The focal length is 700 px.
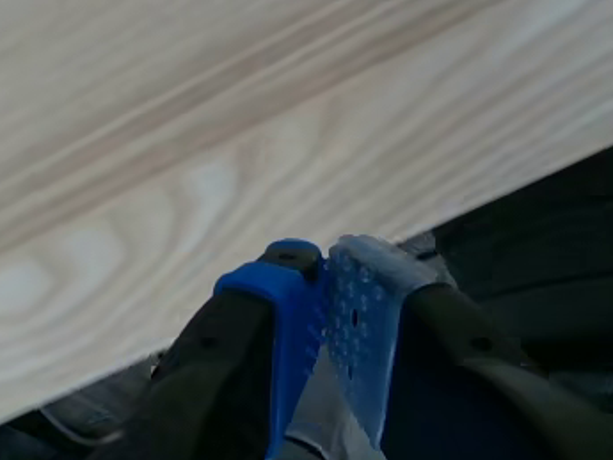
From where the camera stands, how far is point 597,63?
146mm

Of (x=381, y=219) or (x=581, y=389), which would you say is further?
(x=581, y=389)

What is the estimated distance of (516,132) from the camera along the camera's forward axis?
0.149 m

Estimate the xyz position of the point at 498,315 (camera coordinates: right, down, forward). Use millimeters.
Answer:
(102, 46, 378)

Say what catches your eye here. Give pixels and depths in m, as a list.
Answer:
- wooden table (143, 64): 0.160 m

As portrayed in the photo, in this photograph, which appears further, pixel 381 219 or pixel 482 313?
pixel 381 219

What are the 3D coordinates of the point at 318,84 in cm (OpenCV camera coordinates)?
(0.3, -3.2, 15.5)

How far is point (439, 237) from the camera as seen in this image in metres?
0.381

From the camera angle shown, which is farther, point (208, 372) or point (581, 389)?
point (581, 389)

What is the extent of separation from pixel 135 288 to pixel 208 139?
1.55 inches

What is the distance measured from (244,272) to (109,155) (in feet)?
0.229

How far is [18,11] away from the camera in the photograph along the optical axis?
164mm

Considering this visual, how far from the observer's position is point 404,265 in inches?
4.39

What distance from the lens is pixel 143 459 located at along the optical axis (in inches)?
2.71

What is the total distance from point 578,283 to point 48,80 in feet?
0.967

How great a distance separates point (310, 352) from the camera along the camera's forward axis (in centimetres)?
12.6

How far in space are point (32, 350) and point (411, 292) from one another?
4.28 inches

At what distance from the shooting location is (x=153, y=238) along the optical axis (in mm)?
163
